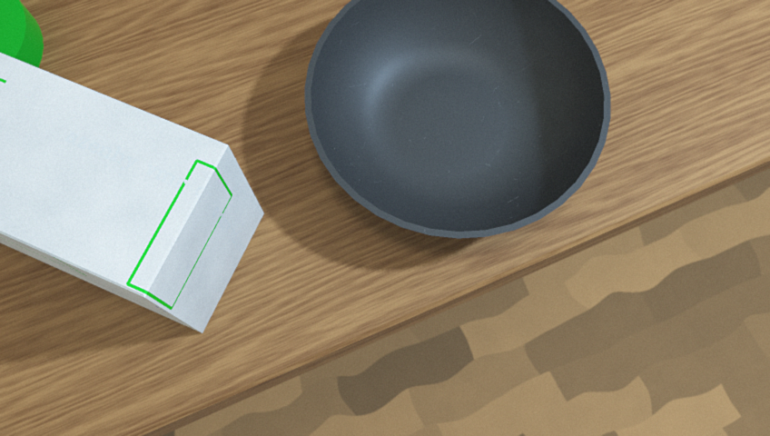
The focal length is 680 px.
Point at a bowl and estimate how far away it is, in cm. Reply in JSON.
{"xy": [458, 111], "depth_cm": 35.0}
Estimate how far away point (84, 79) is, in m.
0.36
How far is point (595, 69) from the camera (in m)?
0.32
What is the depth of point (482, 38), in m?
0.35
